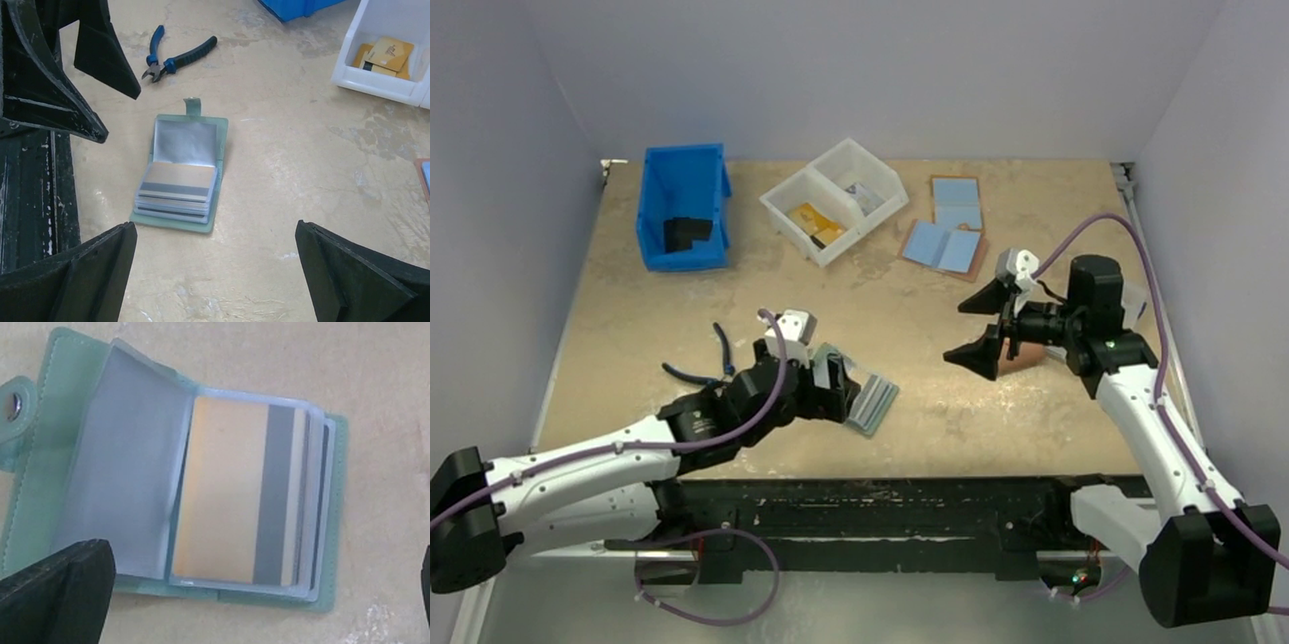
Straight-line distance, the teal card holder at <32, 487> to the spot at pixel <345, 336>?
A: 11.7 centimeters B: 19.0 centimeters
B: 19.0 centimeters
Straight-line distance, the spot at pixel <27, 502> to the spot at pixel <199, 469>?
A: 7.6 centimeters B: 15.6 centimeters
A: 7.6 centimeters
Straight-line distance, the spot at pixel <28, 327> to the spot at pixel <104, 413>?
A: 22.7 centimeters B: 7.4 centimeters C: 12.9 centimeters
B: 7.4 centimeters
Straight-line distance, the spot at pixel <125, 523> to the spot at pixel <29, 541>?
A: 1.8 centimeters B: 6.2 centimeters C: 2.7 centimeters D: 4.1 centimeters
D: 4.1 centimeters
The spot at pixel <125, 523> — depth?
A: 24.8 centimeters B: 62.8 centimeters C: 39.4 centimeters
A: 24.8 centimeters
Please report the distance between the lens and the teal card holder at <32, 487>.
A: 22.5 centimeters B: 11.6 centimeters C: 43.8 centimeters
A: 22.5 centimeters
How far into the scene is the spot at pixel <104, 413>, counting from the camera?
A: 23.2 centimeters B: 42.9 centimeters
A: 23.2 centimeters
